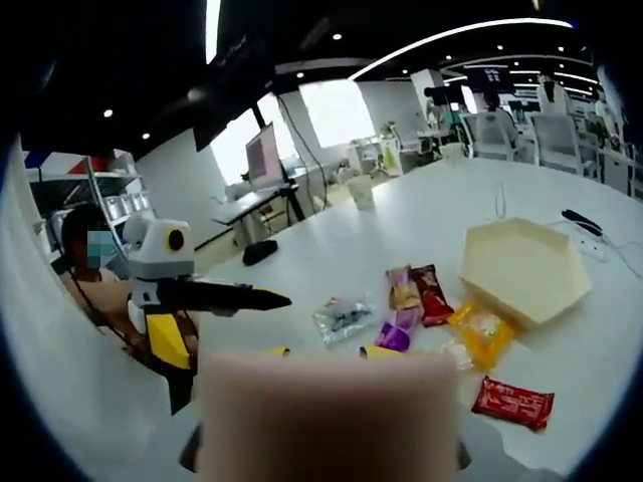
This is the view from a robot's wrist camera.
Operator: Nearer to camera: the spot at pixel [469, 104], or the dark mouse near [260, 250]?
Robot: dark mouse near [260, 250]
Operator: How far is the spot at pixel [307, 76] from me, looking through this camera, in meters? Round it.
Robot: 3.62
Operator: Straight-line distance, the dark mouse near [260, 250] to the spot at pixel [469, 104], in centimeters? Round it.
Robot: 556
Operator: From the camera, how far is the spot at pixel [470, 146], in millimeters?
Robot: 1500
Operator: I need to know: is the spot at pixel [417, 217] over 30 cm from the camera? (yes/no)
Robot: yes
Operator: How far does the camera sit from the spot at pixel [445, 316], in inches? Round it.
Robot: 8
